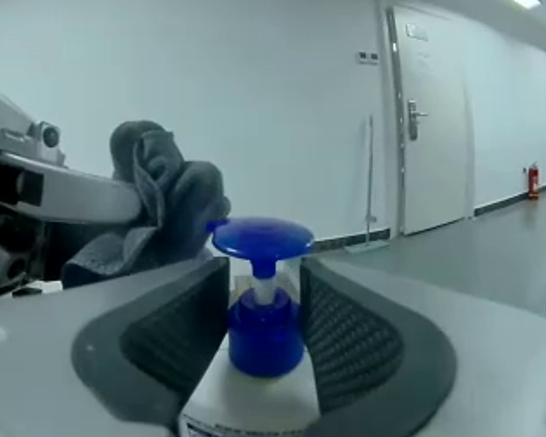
[request] Is the spot at column 293, row 179 more in the foreground than the cloth at column 163, row 188?
A) No B) Yes
[reply] A)
[request] Is the spot at column 65, row 248 more in the foreground than the spot at column 91, row 75?
A) Yes B) No
[reply] A)
[request] Is the spot at column 487, row 167 more in the foreground than the spot at column 316, row 132?
A) No B) Yes
[reply] A)
[request] Is the spot at column 91, row 97 more in the foreground than the spot at column 494, row 210?
A) No B) Yes
[reply] B)
